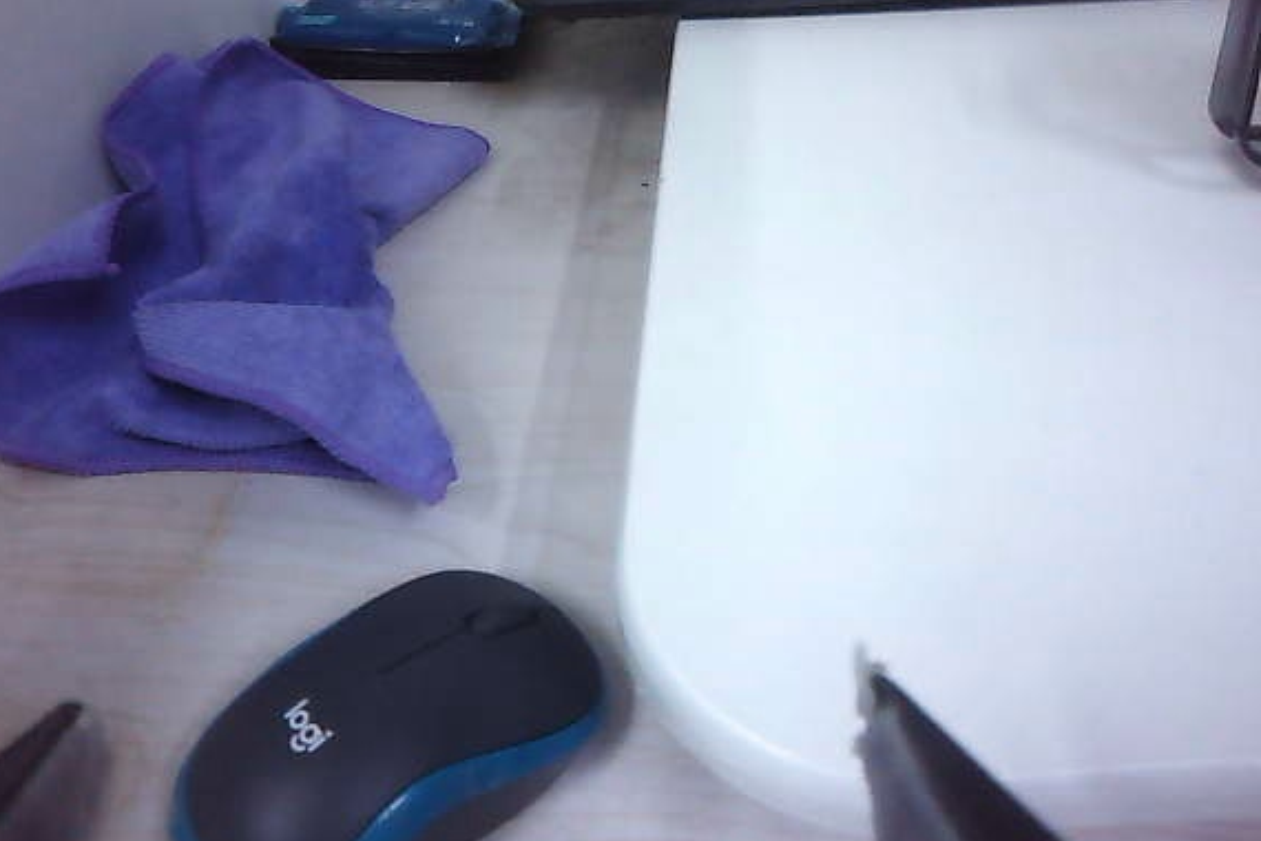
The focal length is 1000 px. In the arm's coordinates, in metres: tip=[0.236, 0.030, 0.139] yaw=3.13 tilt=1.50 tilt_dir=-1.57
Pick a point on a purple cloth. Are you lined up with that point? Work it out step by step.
Purple cloth: pixel (202, 326)
Going straight down, the gripper lands: below the picture
Offset right in the picture ≈ -0.109 m
Offset up in the picture ≈ 0.191 m
Picture right, in the arm's axes = (cos(yaw), sin(yaw)) = (cos(3.13), sin(3.13)) = (-1.000, 0.012)
Picture up, in the arm's axes = (-sin(yaw), cos(yaw)) = (-0.012, -1.000)
Move = offset right * picture right + offset up * picture up = -0.109 * (-1.000, 0.012) + 0.191 * (-0.012, -1.000) = (0.107, -0.192) m
Goal = tip + move = (0.236, 0.030) + (0.107, -0.192) = (0.343, -0.162) m
Distance to move = sqrt(0.107^2 + (-0.192)^2) = 0.220 m
Lined up (within 0.02 m)? 0.220 >= 0.02, so no
